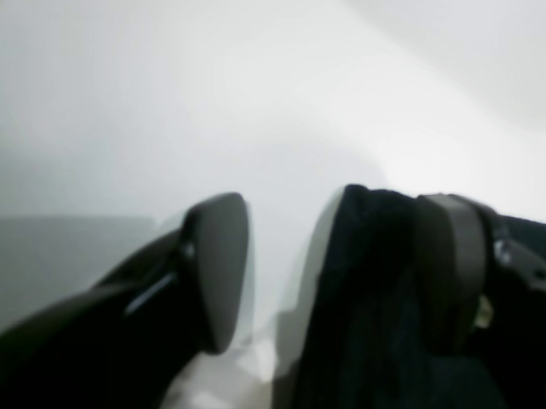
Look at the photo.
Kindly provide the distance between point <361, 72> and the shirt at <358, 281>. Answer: 7.5 centimetres
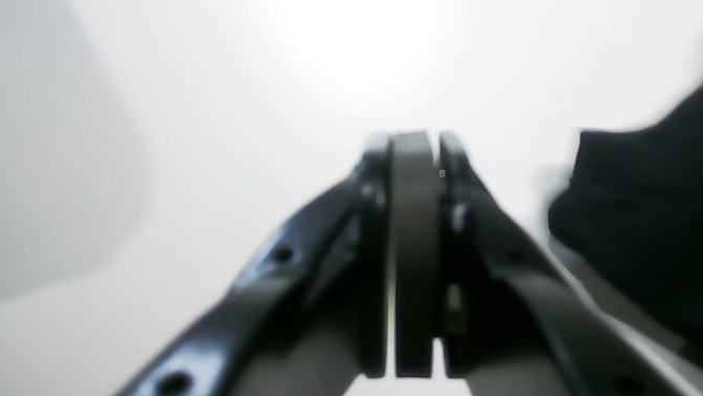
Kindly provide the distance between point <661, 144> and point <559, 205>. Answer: 5.8 centimetres
